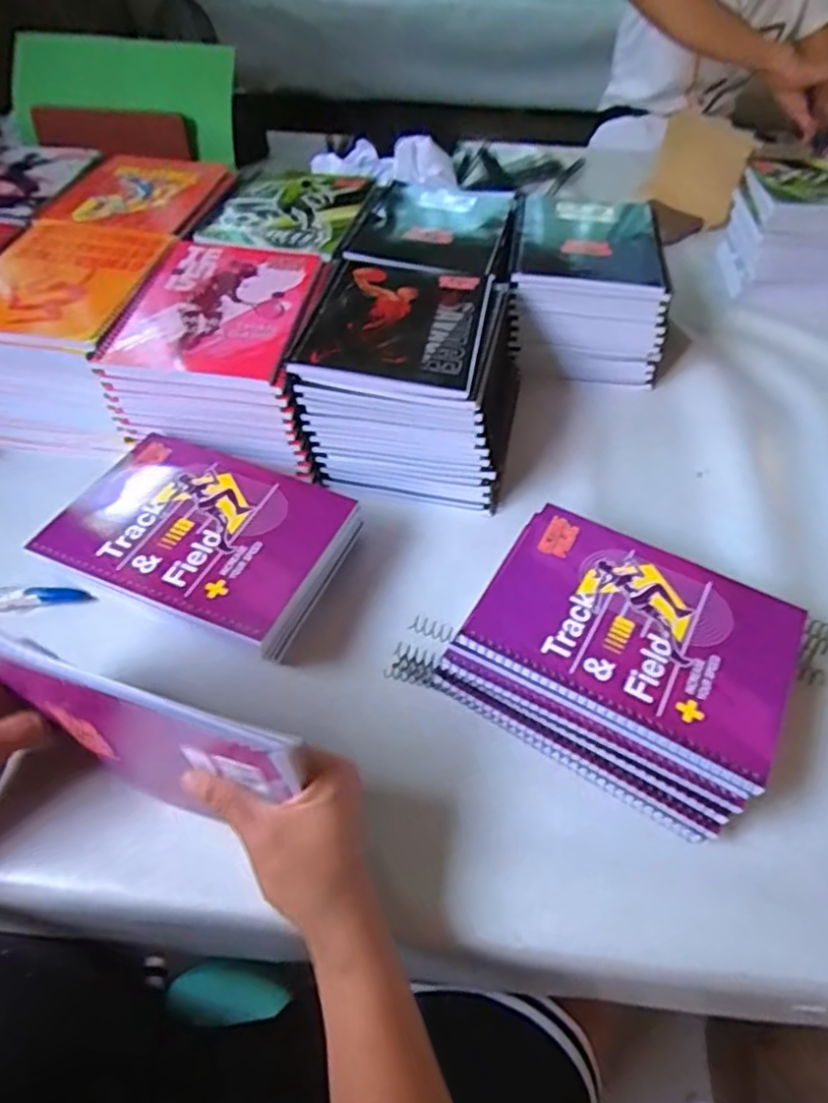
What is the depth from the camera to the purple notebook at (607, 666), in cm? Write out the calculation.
Edges: (487, 585), (784, 714)
Real size parallel to the image plane ≈ 22.0 cm
Size in the image = √((784 − 487)² + (714 − 585)²) = 324 px
Focal length ≈ 650 px
Distance = focal length × real size ÷ size in the image = 650 × 22.0 ÷ 324 = 44.1 cm
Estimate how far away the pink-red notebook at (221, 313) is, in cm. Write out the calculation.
Edges: (93, 363), (322, 264)
Real size parallel to the image plane ≈ 21.9 cm
Size in the image = √((322 − 93)² + (363 − 264)²) = 249 px
Distance = focal length × real size ÷ size in the image = 650 × 21.9 ÷ 249 = 57.2 cm
